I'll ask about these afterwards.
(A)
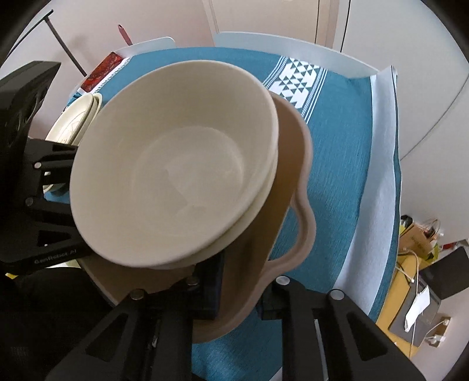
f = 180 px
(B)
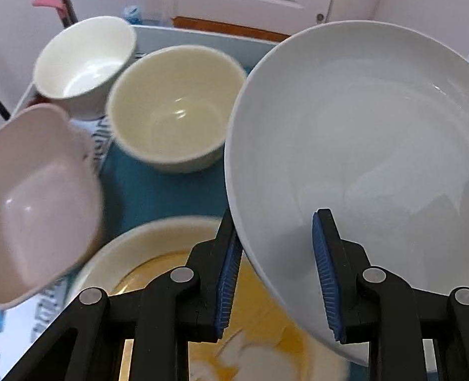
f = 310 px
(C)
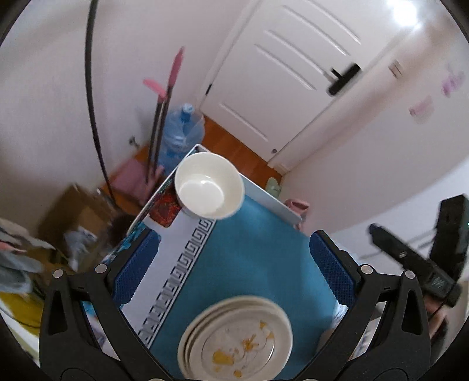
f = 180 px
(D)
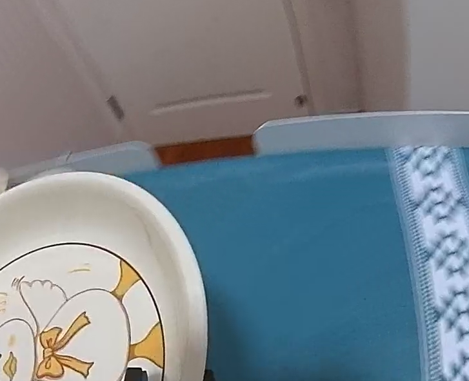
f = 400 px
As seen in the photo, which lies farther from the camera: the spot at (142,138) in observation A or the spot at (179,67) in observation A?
Ranking the spot at (142,138) in observation A and the spot at (179,67) in observation A by depth, the farther comes out as the spot at (142,138) in observation A.
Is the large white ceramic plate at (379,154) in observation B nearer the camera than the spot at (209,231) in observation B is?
yep
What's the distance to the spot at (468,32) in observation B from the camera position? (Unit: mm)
The distance between the lens and the spot at (468,32) in observation B is 405 millimeters.
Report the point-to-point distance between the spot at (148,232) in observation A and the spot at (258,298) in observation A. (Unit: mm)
The spot at (148,232) in observation A and the spot at (258,298) in observation A sit about 70 millimeters from each other.
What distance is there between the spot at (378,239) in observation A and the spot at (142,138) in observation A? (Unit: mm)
The distance separating the spot at (378,239) in observation A and the spot at (142,138) in observation A is roughly 176 millimeters.
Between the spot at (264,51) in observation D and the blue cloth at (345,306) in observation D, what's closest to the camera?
Out of the spot at (264,51) in observation D and the blue cloth at (345,306) in observation D, closest to the camera is the blue cloth at (345,306) in observation D.
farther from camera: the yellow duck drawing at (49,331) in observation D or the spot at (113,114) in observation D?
Measured from the camera, the farther of the yellow duck drawing at (49,331) in observation D and the spot at (113,114) in observation D is the spot at (113,114) in observation D.
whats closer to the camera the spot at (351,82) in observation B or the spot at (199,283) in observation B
Of the spot at (351,82) in observation B and the spot at (199,283) in observation B, the shallower in depth is the spot at (199,283) in observation B.
